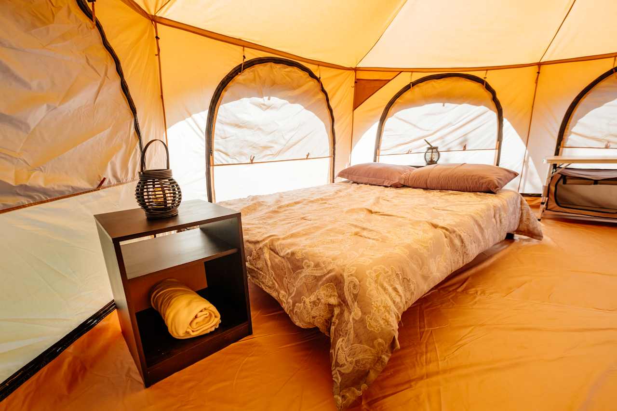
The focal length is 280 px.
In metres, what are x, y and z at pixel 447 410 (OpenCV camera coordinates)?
(0.48, 0.71, 0.96)

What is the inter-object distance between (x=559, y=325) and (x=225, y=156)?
247cm

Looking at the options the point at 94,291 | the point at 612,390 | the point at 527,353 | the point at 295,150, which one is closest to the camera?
the point at 612,390

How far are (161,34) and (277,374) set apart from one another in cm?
224

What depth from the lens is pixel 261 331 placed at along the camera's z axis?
138cm

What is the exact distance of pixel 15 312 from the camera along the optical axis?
104 cm

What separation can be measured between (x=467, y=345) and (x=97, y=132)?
2079 mm

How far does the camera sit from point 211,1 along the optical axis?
6.05 feet

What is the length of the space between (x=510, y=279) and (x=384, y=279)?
4.28ft

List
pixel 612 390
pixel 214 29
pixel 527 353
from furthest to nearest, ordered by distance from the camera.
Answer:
pixel 214 29
pixel 527 353
pixel 612 390

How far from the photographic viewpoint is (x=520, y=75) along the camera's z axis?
320 cm

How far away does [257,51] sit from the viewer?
8.30 ft

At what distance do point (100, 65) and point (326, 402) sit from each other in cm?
189

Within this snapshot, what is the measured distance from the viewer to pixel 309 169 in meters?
3.27

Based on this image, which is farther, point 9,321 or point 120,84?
point 120,84

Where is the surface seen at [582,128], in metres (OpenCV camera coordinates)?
(2.94, -0.83, 2.99)

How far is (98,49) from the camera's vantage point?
143cm

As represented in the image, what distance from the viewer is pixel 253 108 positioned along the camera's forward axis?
257 centimetres

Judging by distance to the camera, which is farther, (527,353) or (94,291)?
(94,291)

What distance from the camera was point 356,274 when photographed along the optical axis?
98cm

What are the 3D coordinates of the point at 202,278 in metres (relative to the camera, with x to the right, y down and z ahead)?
(-0.59, 0.41, 1.54)

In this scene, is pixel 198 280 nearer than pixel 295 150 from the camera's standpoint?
Yes

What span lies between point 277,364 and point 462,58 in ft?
11.7
